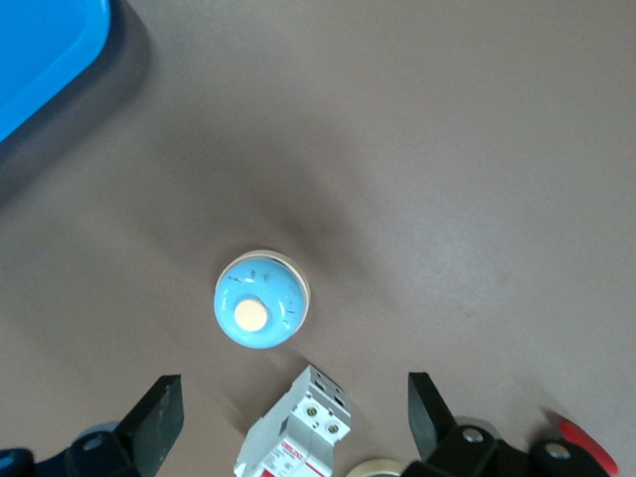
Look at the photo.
<question>Specify the displacement of the fingertips to the bell located at (260, 299), resolved along the gripper's left-right, up-down and forward-back axes. Roughly is fine. Write numbers in words.</question>
<answer>Left by two centimetres; up by two centimetres; forward by seven centimetres</answer>
<question>how much up/down does the arm need to go, in the end effector's frame, to face the white circuit breaker located at (295, 422) straight on
Roughly is fine. Write numbers in words.</question>
<answer>Down by six centimetres</answer>
<question>From where this photo was taken, how far away is the white circuit breaker located at (295, 422)? Roughly is fine. Write numbers in words.</question>
<answer>Twenty-three centimetres</answer>
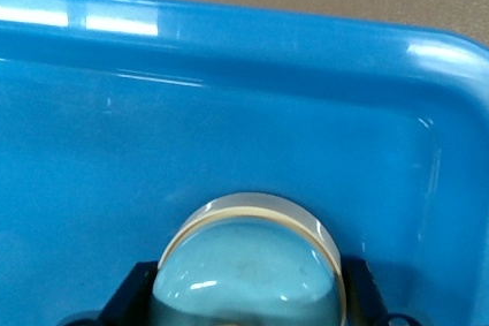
<question>Specify the displacement of the fingertips to the bright-blue tray located at (254, 104), resolved along the gripper's left-right, up-down and forward-back axes. Roughly is fine. Write numbers in words.</question>
<answer>Right by zero centimetres; up by six centimetres; back by zero centimetres</answer>
<question>From where this photo was taken, how far away is the blue bell located at (250, 264)? Roughly is fine. Write numbers in words.</question>
<answer>Twelve centimetres</answer>
